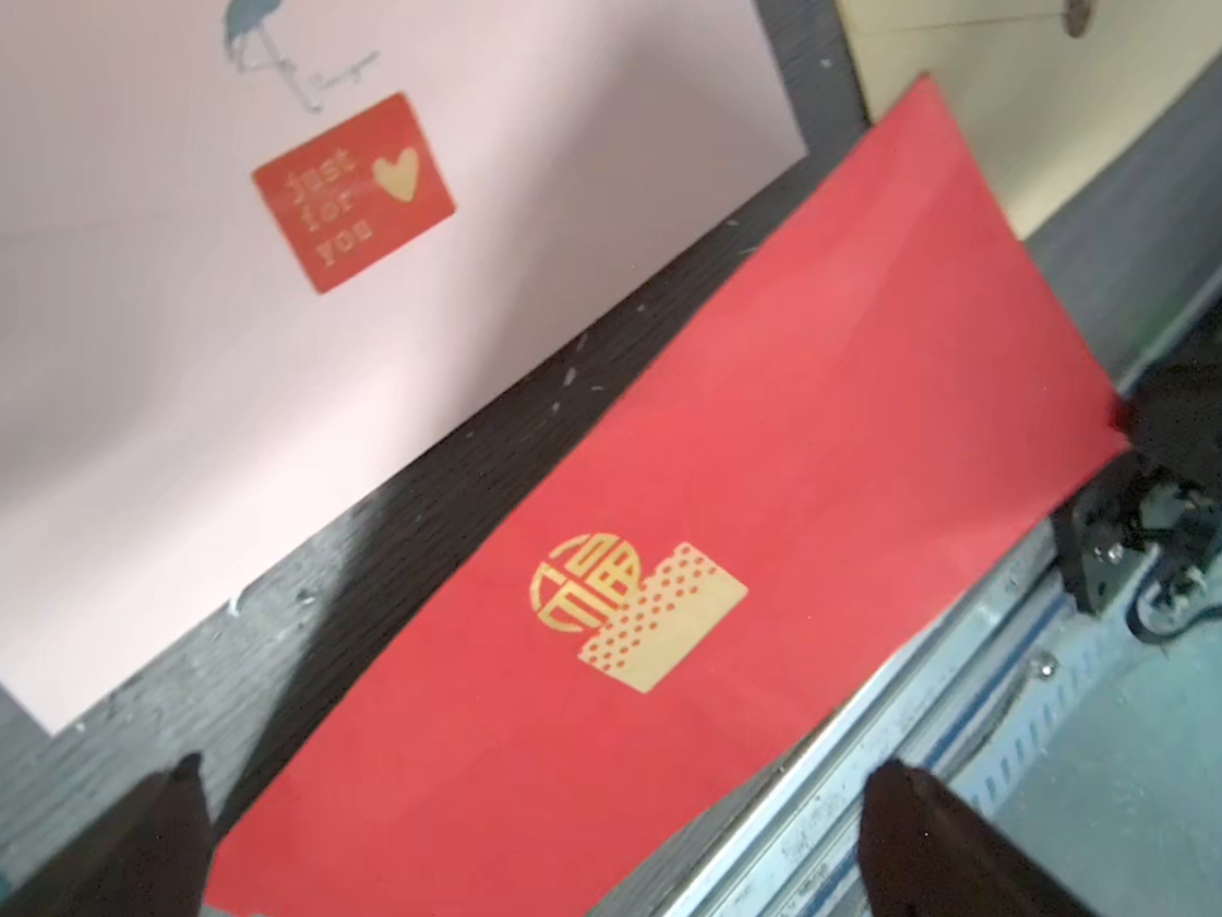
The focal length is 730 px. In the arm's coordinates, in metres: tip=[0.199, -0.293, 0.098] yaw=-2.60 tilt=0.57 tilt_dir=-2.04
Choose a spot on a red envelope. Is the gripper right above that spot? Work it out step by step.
Red envelope: pixel (869, 414)
Going straight down, the gripper lands at: (345, 582)
Offset right in the image ~ 0.093 m
Offset up in the image ~ 0.038 m
Image right, in the arm's axes = (cos(yaw), sin(yaw)) = (cos(-2.60), sin(-2.60)) = (-0.857, -0.516)
Image up, in the arm's axes = (-sin(yaw), cos(yaw)) = (0.516, -0.857)
Move = offset right * image right + offset up * image up = 0.093 * (-0.857, -0.516) + 0.038 * (0.516, -0.857) = (-0.060, -0.081) m
Goal = tip + move = (0.199, -0.293) + (-0.060, -0.081) = (0.139, -0.374) m
Length of the move = sqrt((-0.060)**2 + (-0.081)**2) = 0.101 m
Lined up (within 0.02 m)? 0.101 >= 0.02, so no
